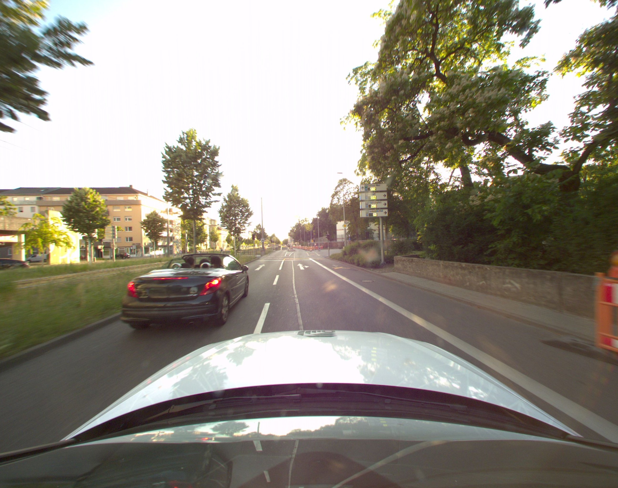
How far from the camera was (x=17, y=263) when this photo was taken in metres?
14.3

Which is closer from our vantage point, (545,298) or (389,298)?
(545,298)

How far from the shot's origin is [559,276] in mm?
4631

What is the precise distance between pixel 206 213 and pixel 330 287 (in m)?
8.65

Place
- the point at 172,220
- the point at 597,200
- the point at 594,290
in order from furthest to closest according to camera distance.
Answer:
the point at 172,220 > the point at 597,200 > the point at 594,290

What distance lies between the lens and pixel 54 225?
1201 inches

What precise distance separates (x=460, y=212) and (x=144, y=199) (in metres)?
79.8

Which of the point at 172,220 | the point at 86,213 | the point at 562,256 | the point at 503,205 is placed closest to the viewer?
the point at 562,256

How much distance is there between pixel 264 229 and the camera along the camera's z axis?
49.7 m

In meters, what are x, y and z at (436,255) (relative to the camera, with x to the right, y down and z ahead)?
(5.18, 0.53, 9.75)

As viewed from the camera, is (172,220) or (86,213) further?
(172,220)

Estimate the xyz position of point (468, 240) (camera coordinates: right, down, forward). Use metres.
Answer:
(5.88, -0.09, 8.75)

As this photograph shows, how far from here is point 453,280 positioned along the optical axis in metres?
7.63

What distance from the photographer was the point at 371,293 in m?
7.16

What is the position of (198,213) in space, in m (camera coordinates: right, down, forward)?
(-6.28, -1.59, 12.68)

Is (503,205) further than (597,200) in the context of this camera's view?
Yes

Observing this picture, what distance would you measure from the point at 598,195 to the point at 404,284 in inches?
213

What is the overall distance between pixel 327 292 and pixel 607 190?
272 inches

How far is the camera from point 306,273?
12.8 m

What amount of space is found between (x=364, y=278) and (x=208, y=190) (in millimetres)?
8997

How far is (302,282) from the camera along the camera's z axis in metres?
9.53

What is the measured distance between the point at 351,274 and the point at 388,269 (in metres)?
2.29

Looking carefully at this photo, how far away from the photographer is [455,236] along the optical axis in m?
8.87
